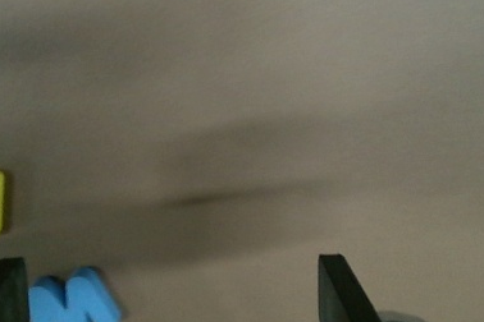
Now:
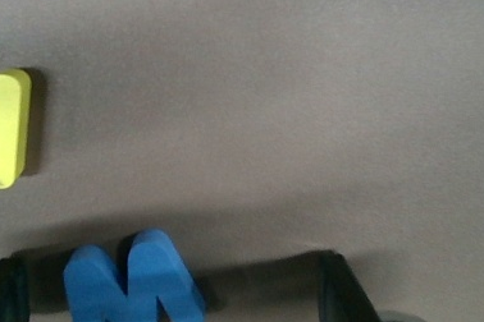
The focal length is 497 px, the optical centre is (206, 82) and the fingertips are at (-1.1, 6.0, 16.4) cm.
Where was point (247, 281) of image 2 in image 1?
[146, 300]
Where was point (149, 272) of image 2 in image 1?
[79, 295]
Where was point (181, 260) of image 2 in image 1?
[103, 286]
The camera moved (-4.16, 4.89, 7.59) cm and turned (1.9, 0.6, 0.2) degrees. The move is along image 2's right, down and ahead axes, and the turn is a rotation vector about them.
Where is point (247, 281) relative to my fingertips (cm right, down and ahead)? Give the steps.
Same point in image 1: (146, 300)
Lens distortion: small
Corrected for the turn = (146, 300) rotated by (-1.9, -0.6, -0.2) degrees = (141, 320)
Parallax in x = 141 - 247 = -106 px
Pixels from centre = 141 - 206 = -65 px
Depth = (focal length × move right - pixels from centre × move ahead) / parallax = (497 × (-4.16) - (-65) × 7.59) / (-106) = (-2067.52 - (-493.35)) / (-106) = -1574.17 / (-106) = 14.9 cm
Right of the camera = (x - centre x) × depth / focal length = (247 - 206) × 14.9 / 497 = 1.2 cm
Down from the camera = (y - centre y) × depth / focal length = (281 - 82) × 14.9 / 497 = 6.0 cm
Offset = (right, down, depth) - fingertips = (1.2, 6.0, 14.9) - (-1.1, 6.0, 16.4) = (2.3, 0.0, -1.5) cm
Between the fingers? maybe
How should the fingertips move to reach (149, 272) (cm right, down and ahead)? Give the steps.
Same point in image 1: (79, 295)
Lens distortion: small
Corrected for the turn = (79, 295) rotated by (-1.9, -0.6, -0.2) degrees = (72, 316)
Parallax in x = 72 - 149 = -77 px
Pixels from centre = 72 - 206 = -134 px
Depth = (focal length × move right - pixels from centre × move ahead) / parallax = (497 × (-4.16) - (-134) × 7.59) / (-77) = (-2067.52 - (-1017.06)) / (-77) = -1050.46 / (-77) = 13.6 cm
Right of the camera = (x - centre x) × depth / focal length = (149 - 206) × 13.6 / 497 = -1.6 cm
Down from the camera = (y - centre y) × depth / focal length = (272 - 82) × 13.6 / 497 = 5.2 cm
Offset = (right, down, depth) - fingertips = (-1.6, 5.2, 13.6) - (-1.1, 6.0, 16.4) = (-0.5, -0.8, -2.8) cm
Between the fingers? maybe
